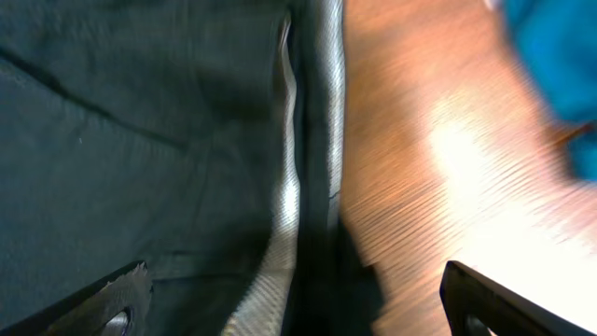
### How far forward, along the gripper's axis, is the blue garment near (552, 24) from the tips of the jaws?
A) 0.080m B) 0.114m C) 0.163m
C

### Given the wrist camera frame, should the end effector be moved up or down to point directly at the blue garment near (552, 24)?
A) up B) down
A

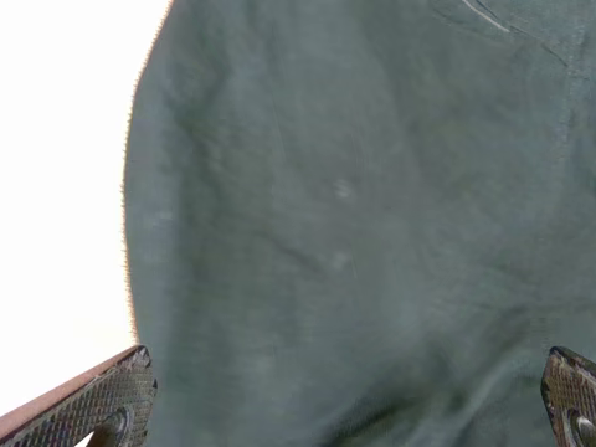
### How far forward, along the gripper's axis, is the black shorts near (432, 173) from the tips of the jaws?
A) 0.341m B) 0.175m
B

